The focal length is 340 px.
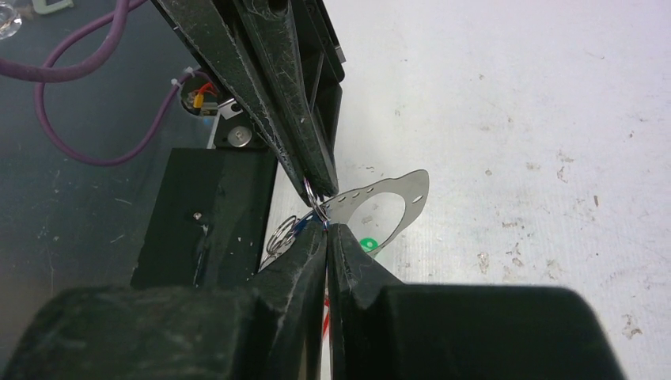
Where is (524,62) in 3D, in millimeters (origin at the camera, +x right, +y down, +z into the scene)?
(246, -164, 438)

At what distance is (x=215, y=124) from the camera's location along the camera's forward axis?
0.437m

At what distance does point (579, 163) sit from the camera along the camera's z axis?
1.225ft

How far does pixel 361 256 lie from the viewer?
103 millimetres

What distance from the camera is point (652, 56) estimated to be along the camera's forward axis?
1.386 ft

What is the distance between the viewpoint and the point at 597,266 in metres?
0.328

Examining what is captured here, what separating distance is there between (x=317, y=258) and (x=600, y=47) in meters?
0.520

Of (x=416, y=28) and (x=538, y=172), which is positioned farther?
(x=416, y=28)

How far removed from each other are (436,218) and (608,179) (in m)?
0.190

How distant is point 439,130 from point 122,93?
432 mm

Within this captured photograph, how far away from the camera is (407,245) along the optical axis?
0.354 m

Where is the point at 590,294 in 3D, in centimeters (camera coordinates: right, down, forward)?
(24.2, 9.9, 31.9)

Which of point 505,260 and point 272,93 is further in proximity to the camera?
point 505,260

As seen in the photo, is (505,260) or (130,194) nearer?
(505,260)

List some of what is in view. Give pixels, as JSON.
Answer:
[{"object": "keyring", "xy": [411, 188]}]

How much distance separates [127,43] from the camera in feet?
1.699

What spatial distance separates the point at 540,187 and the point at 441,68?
192 mm

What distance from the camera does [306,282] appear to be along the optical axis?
0.287ft
